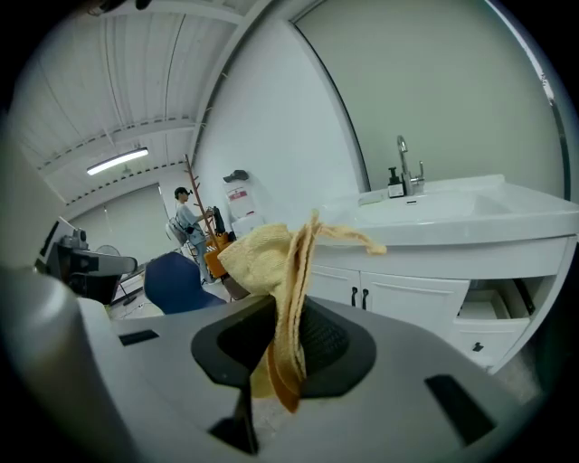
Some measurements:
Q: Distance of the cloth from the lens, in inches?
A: About 3.8 inches
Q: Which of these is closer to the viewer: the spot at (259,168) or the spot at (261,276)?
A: The spot at (261,276)
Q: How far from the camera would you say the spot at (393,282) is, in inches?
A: About 12.0 inches
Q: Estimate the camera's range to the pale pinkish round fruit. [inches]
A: No pale pinkish round fruit in this image
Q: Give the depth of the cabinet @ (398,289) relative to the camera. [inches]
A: About 11.7 inches
